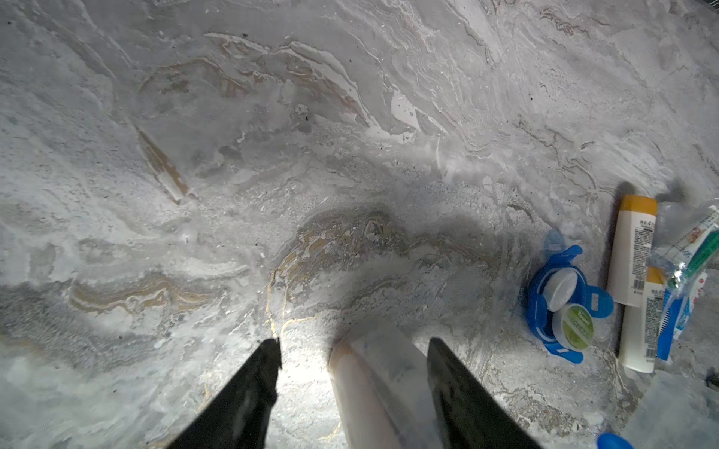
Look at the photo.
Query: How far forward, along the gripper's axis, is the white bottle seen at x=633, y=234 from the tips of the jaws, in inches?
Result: Approximately 7.2 in
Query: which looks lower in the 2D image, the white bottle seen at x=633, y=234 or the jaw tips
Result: The jaw tips
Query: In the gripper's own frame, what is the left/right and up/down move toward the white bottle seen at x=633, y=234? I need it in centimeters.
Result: 32.2 cm to the right, then 6.4 cm down
